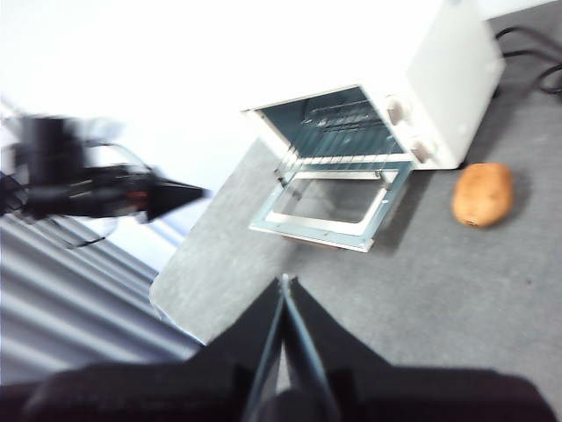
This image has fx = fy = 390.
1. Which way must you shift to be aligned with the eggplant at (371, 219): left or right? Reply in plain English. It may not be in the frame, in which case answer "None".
None
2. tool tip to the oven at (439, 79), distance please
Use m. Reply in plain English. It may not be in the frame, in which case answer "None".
Something like 0.445 m.
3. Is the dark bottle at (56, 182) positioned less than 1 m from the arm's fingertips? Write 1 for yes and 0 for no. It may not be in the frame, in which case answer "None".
None
